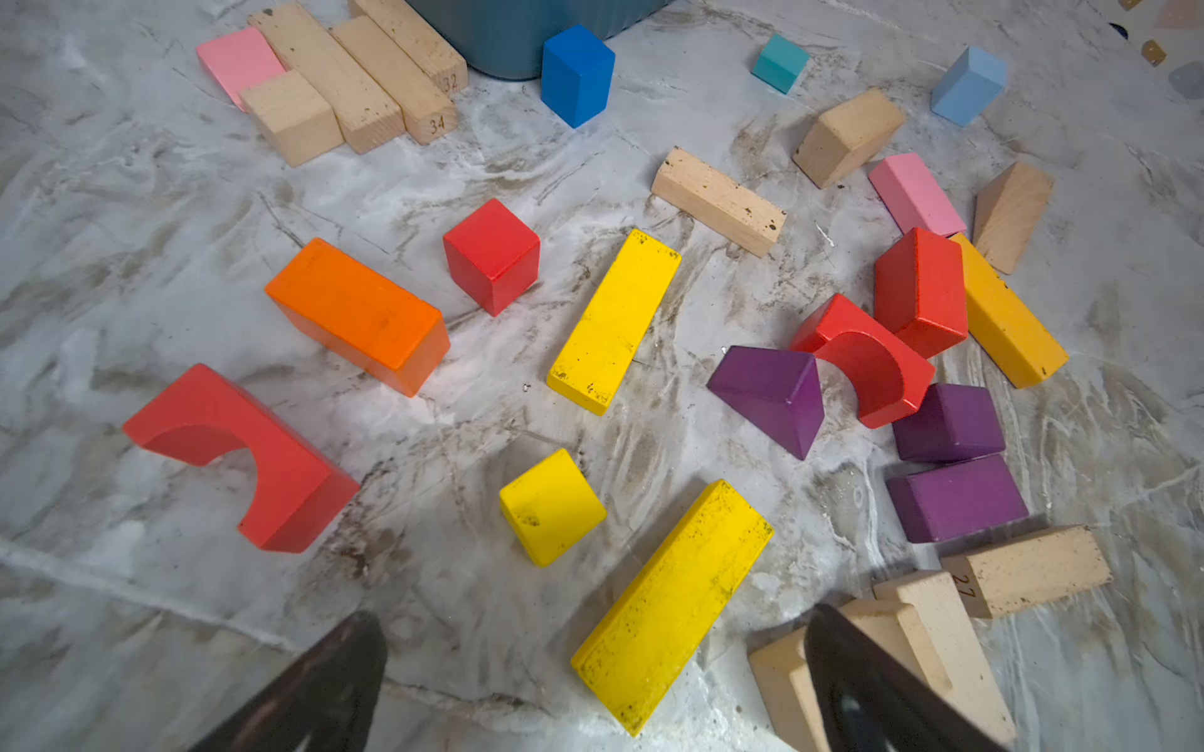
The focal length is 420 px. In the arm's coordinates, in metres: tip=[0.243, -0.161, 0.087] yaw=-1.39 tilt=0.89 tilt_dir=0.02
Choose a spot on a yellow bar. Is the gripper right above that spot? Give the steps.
Yellow bar: pixel (629, 662)
Spot straight below the gripper: (560, 610)
Offset right in the image: about 0.023 m
Offset up in the image: about -0.014 m
Image right, in the arm's axes = (cos(yaw), sin(yaw)) = (cos(-1.39), sin(-1.39)) = (0.180, -0.984)
Image up, in the arm's axes = (-sin(yaw), cos(yaw)) = (0.984, 0.180)
Move = offset right * image right + offset up * image up = 0.023 * (0.180, -0.984) + (-0.014) * (0.984, 0.180) = (-0.010, -0.025) m
New position = tip + move = (0.243, -0.161) + (-0.010, -0.025) = (0.233, -0.186) m
Length of the move = sqrt((-0.010)^2 + (-0.025)^2) = 0.027 m
Lined up (within 0.02 m)? 0.027 >= 0.02, so no
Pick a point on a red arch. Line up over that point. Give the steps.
Red arch: pixel (207, 418)
Spot straight below the gripper: (560, 610)
Offset right in the image: about -0.117 m
Offset up in the image: about 0.054 m
Image right, in the arm's axes = (cos(yaw), sin(yaw)) = (cos(-1.39), sin(-1.39)) = (0.180, -0.984)
Image up, in the arm's axes = (-sin(yaw), cos(yaw)) = (0.984, 0.180)
Move = offset right * image right + offset up * image up = -0.117 * (0.180, -0.984) + 0.054 * (0.984, 0.180) = (0.032, 0.125) m
New position = tip + move = (0.243, -0.161) + (0.032, 0.125) = (0.275, -0.036) m
Length of the move = sqrt(0.032^2 + 0.125^2) = 0.129 m
Lined up before the move (within 0.02 m)? 0.129 >= 0.02, so no
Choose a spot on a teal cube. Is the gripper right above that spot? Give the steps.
Teal cube: pixel (784, 58)
Spot straight below the gripper: (560, 610)
Offset right in the image: about 0.139 m
Offset up in the image: about 0.309 m
Image right, in the arm's axes = (cos(yaw), sin(yaw)) = (cos(-1.39), sin(-1.39)) = (0.180, -0.984)
Image up, in the arm's axes = (-sin(yaw), cos(yaw)) = (0.984, 0.180)
Move = offset right * image right + offset up * image up = 0.139 * (0.180, -0.984) + 0.309 * (0.984, 0.180) = (0.329, -0.081) m
New position = tip + move = (0.243, -0.161) + (0.329, -0.081) = (0.572, -0.242) m
Length of the move = sqrt(0.329^2 + (-0.081)^2) = 0.339 m
Lined up (within 0.02 m)? 0.339 >= 0.02, so no
